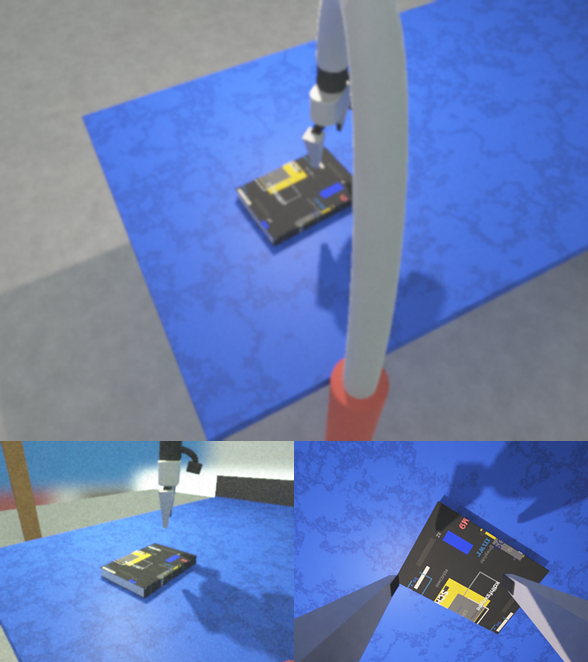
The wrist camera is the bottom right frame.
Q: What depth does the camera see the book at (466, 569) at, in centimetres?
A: It's roughly 22.1 centimeters from the lens.
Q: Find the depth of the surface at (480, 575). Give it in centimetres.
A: 22.3 centimeters, roughly.
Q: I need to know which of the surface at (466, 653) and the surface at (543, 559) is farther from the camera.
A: That would be the surface at (466, 653).
